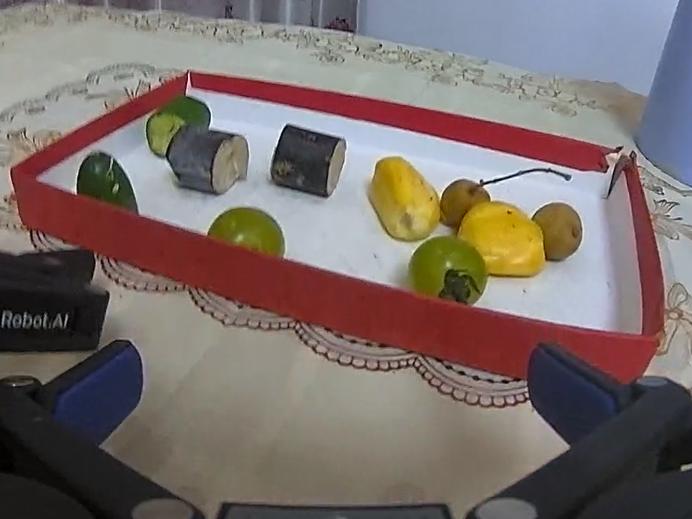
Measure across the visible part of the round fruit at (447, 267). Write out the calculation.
Physical span ≈ 3.4 cm
Edge pixels: (411, 258), (487, 277)
Span in pixels = √((487 - 411)² + (277 - 258)²) = 78 px
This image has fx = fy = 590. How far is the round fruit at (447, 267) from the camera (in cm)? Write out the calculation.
Depth = focal length · physical span / span in pixels = 590 · 3.4 / 78 = 25.7 cm
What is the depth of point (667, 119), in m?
0.425
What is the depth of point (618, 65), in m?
1.093
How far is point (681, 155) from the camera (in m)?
0.414
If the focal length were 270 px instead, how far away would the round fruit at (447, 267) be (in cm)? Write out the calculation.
Depth = focal length · physical span / span in pixels = 270 · 3.4 / 78 = 11.8 cm
